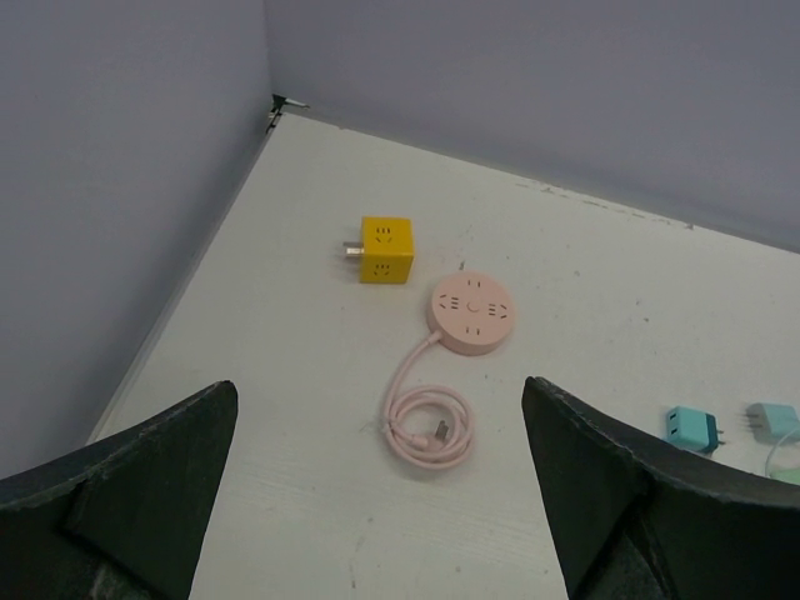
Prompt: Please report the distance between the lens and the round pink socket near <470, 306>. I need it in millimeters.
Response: 572 mm

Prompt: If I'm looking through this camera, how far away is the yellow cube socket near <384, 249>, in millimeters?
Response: 557 mm

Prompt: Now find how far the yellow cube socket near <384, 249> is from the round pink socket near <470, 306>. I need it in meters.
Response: 0.121 m

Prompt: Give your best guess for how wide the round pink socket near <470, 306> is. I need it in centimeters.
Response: 10.0 cm

